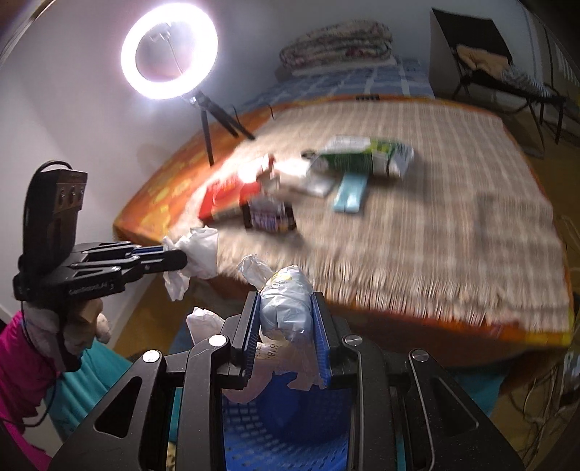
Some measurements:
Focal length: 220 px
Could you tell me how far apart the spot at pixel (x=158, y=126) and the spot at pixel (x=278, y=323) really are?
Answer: 101.1 cm
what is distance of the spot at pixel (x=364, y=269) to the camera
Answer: 22.4 cm
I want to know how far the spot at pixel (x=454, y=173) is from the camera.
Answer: 25.5 cm
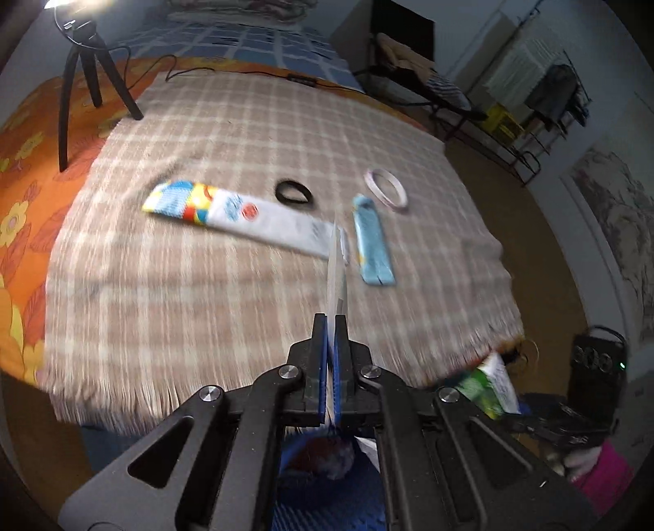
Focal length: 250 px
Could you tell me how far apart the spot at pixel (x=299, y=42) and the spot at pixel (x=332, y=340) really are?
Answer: 115.5 cm
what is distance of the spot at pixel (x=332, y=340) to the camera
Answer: 10.5 cm
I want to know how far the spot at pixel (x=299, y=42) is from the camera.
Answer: 76.2 cm
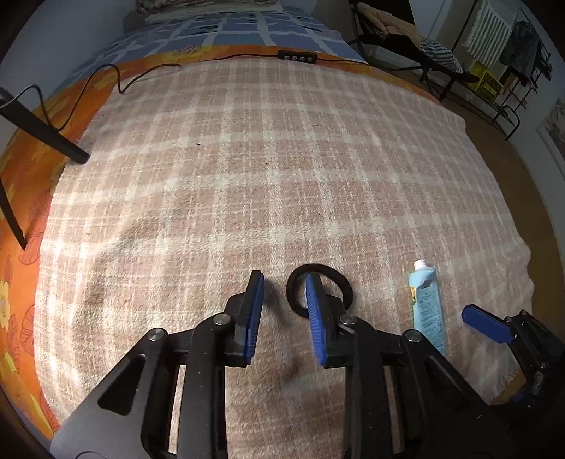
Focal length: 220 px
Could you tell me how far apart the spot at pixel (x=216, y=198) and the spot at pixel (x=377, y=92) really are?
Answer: 29.5 cm
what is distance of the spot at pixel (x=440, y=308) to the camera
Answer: 12.7 cm
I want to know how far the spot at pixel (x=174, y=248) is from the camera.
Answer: 12.9 cm
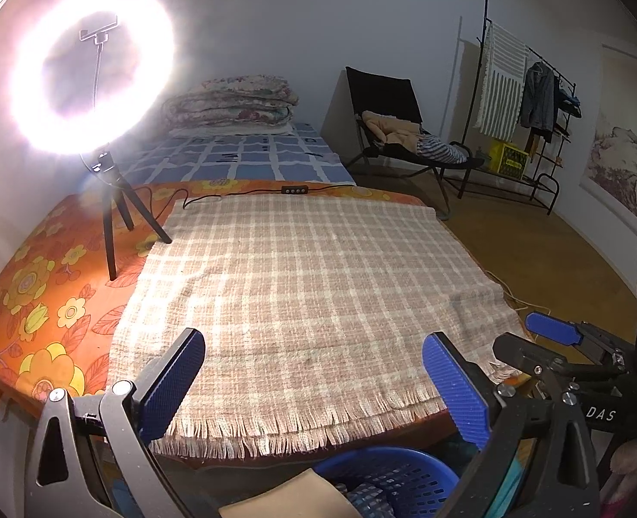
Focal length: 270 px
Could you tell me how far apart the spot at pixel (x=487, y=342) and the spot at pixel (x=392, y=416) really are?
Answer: 21.8 cm
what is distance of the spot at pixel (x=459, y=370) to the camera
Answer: 8.0 cm
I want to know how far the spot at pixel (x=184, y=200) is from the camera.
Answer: 56.4 cm
